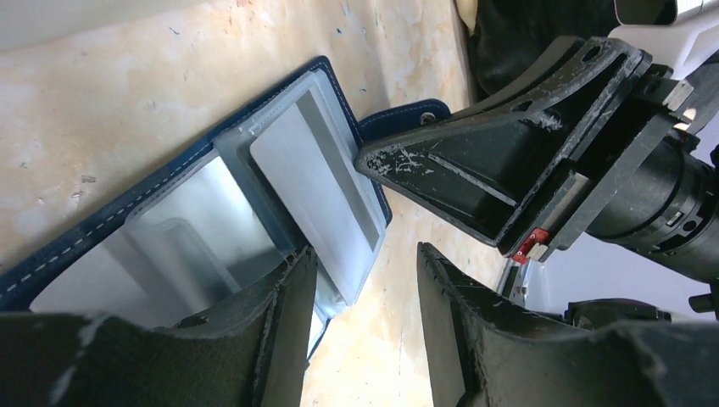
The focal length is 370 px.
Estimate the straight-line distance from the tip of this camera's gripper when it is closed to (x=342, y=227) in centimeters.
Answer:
2.2

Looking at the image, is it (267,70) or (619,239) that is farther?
(619,239)

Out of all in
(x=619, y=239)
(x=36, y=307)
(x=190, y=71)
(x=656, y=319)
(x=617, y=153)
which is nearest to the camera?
(x=36, y=307)

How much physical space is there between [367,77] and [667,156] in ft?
0.507

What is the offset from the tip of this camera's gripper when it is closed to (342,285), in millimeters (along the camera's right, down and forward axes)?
(-10, 17, 13)

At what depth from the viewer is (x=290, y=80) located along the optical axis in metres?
0.162

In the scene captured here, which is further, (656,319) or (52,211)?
(656,319)

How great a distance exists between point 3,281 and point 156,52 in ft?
0.243

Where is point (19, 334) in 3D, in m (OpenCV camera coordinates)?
(-0.031, 0.012, 0.032)

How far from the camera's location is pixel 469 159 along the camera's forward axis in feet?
0.576

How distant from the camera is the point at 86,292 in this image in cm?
9.7

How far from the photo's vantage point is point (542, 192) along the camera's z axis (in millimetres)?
164

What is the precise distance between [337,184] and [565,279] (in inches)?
27.81

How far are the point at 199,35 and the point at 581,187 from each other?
0.162 m

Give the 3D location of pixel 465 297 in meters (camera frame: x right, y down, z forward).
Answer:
(0.024, 0.023, 0.089)

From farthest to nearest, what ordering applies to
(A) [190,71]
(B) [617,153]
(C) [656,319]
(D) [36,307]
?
(C) [656,319] > (B) [617,153] > (A) [190,71] > (D) [36,307]

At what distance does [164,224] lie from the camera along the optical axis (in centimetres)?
11.3

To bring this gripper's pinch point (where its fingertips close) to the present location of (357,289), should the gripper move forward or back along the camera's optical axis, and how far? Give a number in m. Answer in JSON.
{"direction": "forward", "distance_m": 0.023}

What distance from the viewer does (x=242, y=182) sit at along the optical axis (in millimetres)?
130

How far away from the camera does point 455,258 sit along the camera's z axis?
0.329 metres

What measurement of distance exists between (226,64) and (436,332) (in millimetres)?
118

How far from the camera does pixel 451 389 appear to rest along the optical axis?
8.5 centimetres

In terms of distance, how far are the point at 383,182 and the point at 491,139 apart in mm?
55

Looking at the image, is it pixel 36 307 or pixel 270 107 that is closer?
pixel 36 307

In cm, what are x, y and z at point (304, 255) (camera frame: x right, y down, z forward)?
(-2.1, 1.8, 12.6)

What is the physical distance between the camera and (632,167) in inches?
5.86

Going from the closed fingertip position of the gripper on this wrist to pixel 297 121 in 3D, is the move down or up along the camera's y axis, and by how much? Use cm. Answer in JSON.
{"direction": "up", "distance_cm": 5.2}
